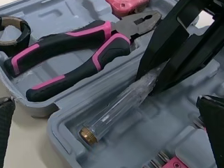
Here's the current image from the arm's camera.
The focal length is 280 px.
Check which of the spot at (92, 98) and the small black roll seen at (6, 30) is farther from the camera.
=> The small black roll seen at (6, 30).
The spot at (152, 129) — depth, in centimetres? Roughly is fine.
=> 19 centimetres.
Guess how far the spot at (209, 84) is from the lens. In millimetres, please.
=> 213 millimetres.
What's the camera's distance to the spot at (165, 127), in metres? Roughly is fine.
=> 0.19 metres.
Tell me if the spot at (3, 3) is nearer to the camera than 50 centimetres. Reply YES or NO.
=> YES.
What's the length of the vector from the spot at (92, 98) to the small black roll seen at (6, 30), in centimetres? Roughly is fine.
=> 11 centimetres.
